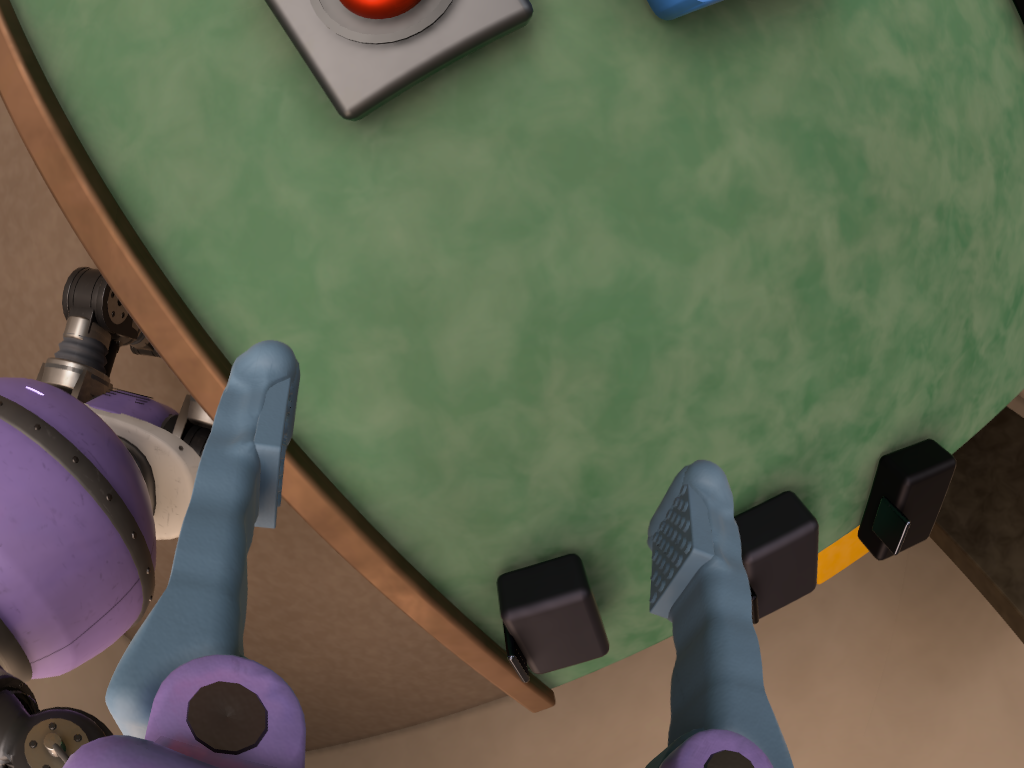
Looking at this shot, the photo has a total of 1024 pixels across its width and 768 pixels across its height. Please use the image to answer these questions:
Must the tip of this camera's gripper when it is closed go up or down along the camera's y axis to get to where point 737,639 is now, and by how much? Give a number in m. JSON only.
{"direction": "down", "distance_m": 0.030}

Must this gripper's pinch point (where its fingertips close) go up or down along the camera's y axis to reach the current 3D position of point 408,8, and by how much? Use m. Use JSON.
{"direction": "up", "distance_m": 0.221}

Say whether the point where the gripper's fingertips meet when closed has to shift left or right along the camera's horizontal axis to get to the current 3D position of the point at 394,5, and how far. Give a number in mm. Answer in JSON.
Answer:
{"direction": "left", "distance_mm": 55}

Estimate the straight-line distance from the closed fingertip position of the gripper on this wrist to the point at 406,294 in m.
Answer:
0.227

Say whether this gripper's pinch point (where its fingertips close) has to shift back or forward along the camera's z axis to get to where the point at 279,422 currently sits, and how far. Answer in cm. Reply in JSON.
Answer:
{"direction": "back", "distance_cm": 3.8}

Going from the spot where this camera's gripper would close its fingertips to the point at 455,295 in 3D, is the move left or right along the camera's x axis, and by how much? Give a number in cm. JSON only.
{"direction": "left", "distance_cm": 3.1}

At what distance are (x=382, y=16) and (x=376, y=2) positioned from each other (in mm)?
15

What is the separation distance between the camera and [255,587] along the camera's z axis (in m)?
1.559

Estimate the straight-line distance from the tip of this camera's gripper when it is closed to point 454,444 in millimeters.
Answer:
263

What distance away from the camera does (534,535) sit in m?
0.443

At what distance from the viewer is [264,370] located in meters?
0.108

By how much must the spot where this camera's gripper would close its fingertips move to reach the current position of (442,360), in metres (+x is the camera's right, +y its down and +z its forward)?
(-0.042, -0.034, 0.227)

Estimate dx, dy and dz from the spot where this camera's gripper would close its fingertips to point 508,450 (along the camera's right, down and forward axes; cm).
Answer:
(0.4, 3.4, 26.6)

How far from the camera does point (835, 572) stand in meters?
1.347

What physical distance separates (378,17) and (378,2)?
1.7cm

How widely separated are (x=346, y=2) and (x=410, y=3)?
1.35 inches

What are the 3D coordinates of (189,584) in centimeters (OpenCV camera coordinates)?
(-4.4, 2.7, 5.8)

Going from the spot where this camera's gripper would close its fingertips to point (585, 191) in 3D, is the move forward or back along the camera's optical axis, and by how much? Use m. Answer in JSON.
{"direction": "forward", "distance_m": 0.186}

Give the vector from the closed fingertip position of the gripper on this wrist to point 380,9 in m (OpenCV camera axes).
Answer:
(-0.062, -0.212, 0.081)

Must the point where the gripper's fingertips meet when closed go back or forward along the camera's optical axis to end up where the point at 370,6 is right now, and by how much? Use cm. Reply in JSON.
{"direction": "forward", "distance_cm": 7.8}
